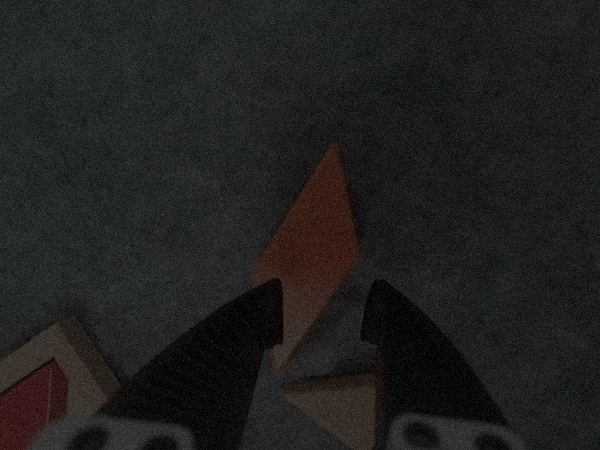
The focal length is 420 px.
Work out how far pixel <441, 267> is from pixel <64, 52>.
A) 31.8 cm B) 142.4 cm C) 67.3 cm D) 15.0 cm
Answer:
D
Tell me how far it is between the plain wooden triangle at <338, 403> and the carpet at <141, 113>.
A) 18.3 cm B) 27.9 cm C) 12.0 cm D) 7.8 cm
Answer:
C
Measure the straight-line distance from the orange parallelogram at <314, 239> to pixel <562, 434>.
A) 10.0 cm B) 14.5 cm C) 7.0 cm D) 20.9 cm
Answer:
A
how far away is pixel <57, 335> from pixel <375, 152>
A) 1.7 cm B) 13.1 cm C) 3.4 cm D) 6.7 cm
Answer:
B
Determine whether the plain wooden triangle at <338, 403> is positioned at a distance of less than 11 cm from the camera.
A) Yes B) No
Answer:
B
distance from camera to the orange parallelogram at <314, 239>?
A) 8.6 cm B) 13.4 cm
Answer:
B
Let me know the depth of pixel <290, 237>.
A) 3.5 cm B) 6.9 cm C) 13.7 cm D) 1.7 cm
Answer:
C
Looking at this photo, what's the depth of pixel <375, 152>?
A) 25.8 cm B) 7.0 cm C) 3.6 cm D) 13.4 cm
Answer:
D
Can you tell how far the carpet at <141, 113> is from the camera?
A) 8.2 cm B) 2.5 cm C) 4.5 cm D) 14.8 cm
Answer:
D
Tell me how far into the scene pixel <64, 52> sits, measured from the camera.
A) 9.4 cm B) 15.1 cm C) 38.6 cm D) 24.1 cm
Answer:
B
